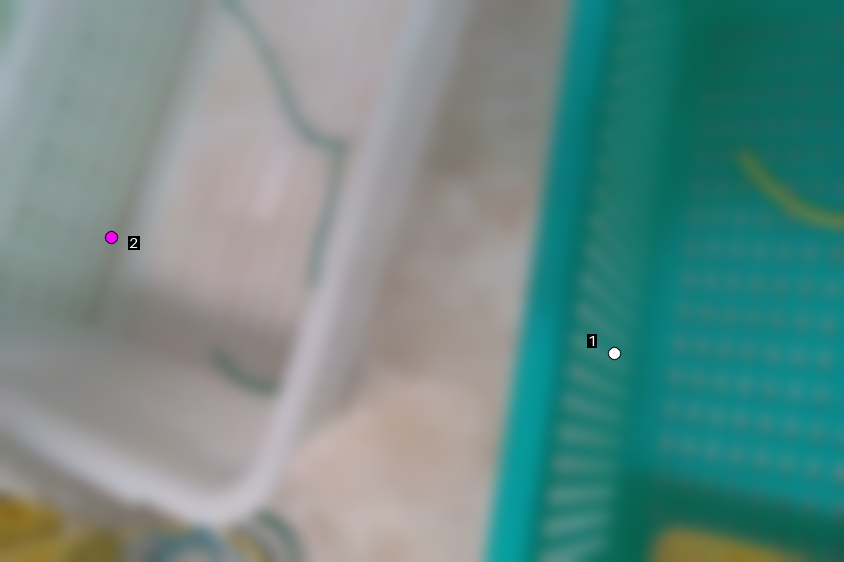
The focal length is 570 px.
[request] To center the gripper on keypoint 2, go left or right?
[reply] From what I can see, left.
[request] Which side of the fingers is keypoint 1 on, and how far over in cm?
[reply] My estimate is 9.3 centimetres to the right.
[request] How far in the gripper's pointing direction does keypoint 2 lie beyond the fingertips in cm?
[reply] Approximately 30.7 centimetres.
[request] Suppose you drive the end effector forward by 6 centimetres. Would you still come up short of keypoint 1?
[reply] Yes.
